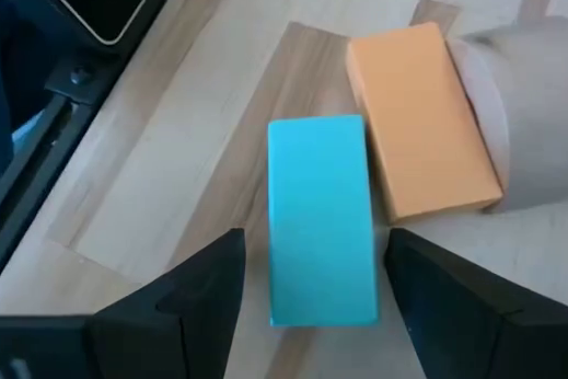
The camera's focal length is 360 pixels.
To point straight at the orange block seen at [430, 154], the robot's hand shifts in its camera picture up.
The gap from the gripper tips to the teal block seen at [321, 225] is around 25 millimeters.
The orange block seen at [430, 154] is positioned to the gripper's right.
